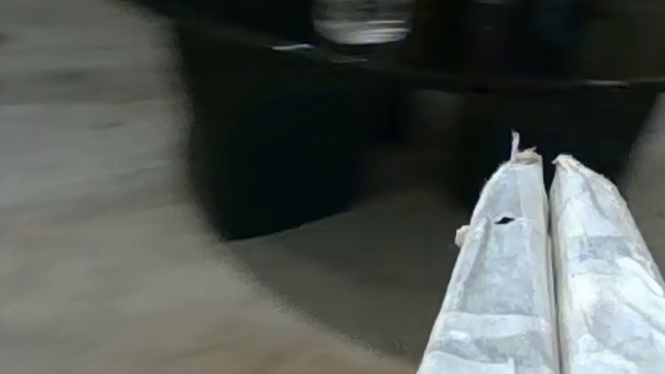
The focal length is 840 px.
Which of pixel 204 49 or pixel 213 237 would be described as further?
pixel 213 237

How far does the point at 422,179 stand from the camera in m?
1.348

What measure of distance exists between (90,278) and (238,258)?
18.7 centimetres

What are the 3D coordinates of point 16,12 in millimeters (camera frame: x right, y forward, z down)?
(-601, 1739, -335)

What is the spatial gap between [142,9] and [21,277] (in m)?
0.479

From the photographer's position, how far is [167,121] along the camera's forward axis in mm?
1446

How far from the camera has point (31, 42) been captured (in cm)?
163.4

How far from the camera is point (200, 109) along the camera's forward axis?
1056 mm

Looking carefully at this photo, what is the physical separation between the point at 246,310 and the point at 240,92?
0.273 metres

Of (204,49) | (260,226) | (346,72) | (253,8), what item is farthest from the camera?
(260,226)

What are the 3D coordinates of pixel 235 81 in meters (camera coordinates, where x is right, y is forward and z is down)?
(-0.111, 1.025, -0.124)

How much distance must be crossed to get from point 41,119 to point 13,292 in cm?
41.5

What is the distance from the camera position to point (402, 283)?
44.66 inches

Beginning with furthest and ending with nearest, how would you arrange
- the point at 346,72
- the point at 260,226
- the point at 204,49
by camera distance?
the point at 260,226 > the point at 204,49 > the point at 346,72

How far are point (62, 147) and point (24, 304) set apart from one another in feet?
1.170

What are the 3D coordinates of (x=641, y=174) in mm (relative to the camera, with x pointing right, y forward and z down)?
(547, 1413, -22)

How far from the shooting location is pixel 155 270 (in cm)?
113.5

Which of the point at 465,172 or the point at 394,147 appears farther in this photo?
the point at 394,147

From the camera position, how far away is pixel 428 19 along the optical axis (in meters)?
0.806

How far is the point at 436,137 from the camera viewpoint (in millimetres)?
1445

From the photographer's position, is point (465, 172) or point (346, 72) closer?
point (346, 72)

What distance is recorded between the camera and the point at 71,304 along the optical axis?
1.073 metres

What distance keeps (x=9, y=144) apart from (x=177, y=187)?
274mm
